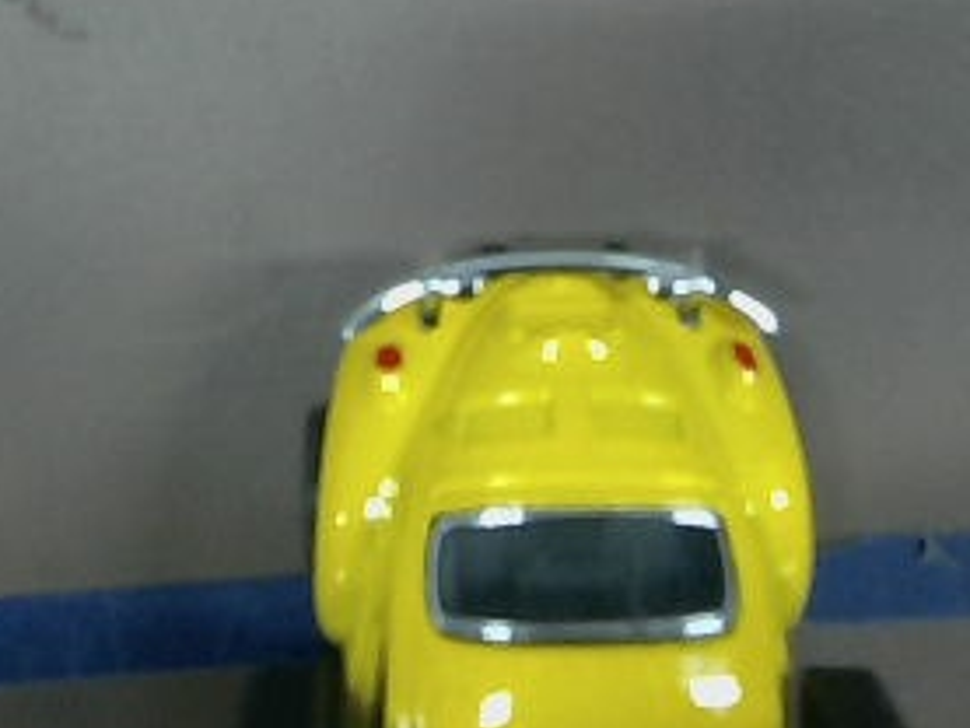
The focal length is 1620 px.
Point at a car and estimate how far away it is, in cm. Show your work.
Pixel: (558, 481)
Opposite edges: (323, 631), (789, 631)
Span in the image = 789 - 323 = 466 px
Real span: about 4.2 cm
Distance = focal length * real span / span in the image = 1620 * 4.2 / 466 = 14.6 cm
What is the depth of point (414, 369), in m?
0.156
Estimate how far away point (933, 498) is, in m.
0.182
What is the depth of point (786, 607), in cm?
14.9
